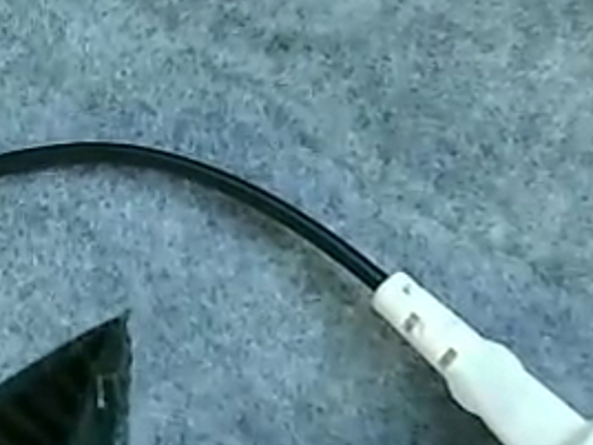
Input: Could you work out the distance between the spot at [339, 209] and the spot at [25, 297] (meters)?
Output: 0.06 m.
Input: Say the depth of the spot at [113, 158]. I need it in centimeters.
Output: 17 cm.
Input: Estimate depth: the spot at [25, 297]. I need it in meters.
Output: 0.18 m.
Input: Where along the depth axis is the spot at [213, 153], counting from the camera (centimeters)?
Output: 17 cm.
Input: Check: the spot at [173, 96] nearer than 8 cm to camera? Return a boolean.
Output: False
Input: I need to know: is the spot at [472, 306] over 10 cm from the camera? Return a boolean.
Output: True
